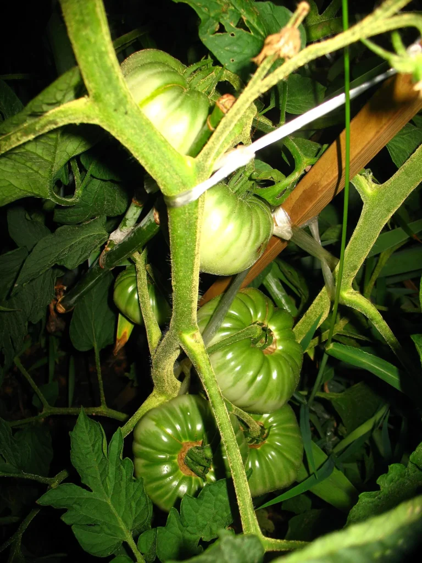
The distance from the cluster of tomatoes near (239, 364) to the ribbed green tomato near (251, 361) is 0.4 in.
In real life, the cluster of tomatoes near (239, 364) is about 12.9 in long.
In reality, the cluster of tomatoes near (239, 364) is 4.6 in wide.
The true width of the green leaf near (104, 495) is 3.5 in.
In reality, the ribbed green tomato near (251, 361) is 2.6 in wide.
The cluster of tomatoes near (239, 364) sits 14.5 in from the camera.
